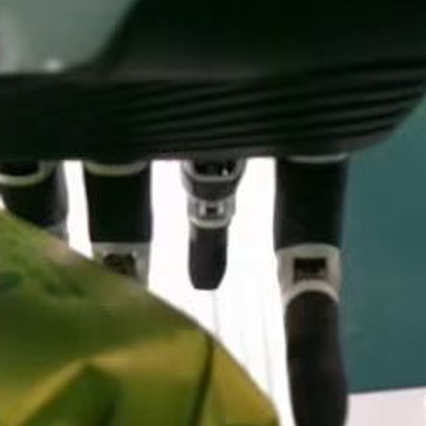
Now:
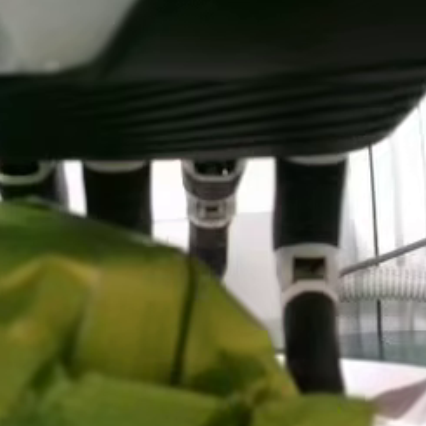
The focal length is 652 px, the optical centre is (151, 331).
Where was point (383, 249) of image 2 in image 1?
out of view
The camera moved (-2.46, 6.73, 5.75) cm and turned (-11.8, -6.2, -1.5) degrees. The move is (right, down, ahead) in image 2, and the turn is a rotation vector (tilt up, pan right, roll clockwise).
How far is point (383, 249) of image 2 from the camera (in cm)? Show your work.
Match in image 1: out of view, so can't triangulate
Estimated depth ≈ 48.2 cm
